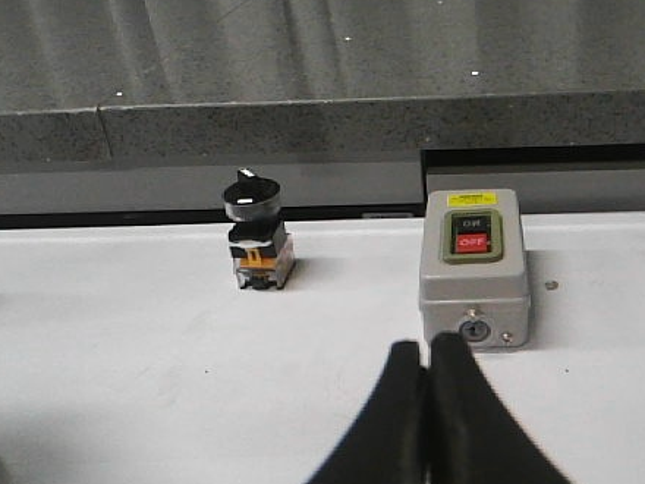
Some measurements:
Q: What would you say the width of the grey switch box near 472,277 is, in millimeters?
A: 55 mm
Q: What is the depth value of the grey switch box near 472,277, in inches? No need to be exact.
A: 15 in
